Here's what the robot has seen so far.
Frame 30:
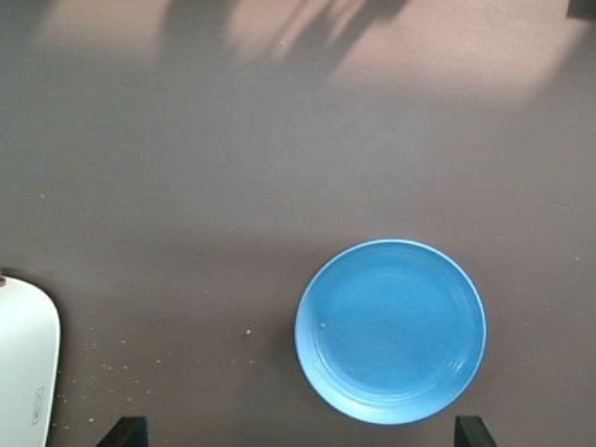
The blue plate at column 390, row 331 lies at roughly 55cm from the camera.
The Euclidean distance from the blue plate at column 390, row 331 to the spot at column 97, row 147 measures 36cm.
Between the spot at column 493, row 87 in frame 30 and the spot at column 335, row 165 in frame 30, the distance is 19cm.
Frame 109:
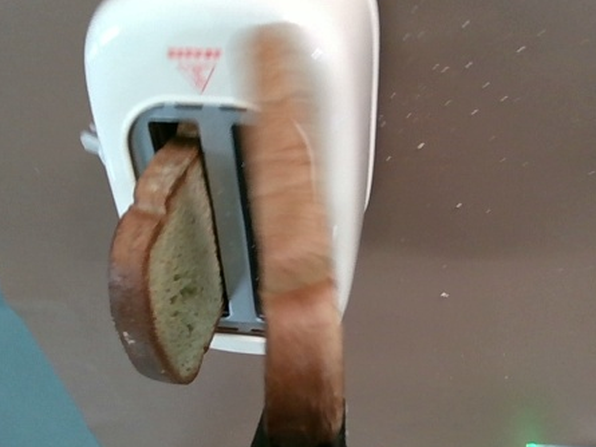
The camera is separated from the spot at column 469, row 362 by 53cm.
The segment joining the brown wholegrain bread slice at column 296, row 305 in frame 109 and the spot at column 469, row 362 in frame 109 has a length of 46cm.
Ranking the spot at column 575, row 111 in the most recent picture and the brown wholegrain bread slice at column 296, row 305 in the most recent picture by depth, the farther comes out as the spot at column 575, row 111 in the most recent picture.
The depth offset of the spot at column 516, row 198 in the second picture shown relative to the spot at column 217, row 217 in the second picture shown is 13cm.
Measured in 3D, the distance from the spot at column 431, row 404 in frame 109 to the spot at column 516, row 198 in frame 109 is 28cm.
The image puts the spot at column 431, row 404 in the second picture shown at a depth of 58cm.
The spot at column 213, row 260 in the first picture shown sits 56cm from the camera.
